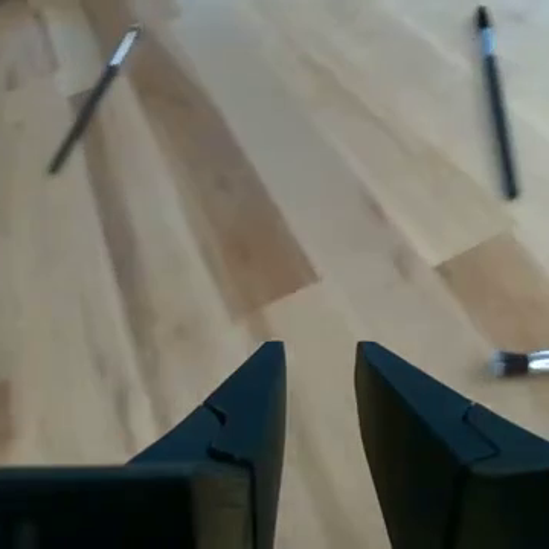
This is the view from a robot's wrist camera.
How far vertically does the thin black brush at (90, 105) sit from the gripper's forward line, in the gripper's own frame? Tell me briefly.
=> 0.046 meters up in the tool frame.
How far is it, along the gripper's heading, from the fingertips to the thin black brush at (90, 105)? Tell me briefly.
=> Roughly 0.254 meters.
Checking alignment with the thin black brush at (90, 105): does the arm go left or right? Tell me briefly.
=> The answer is left.
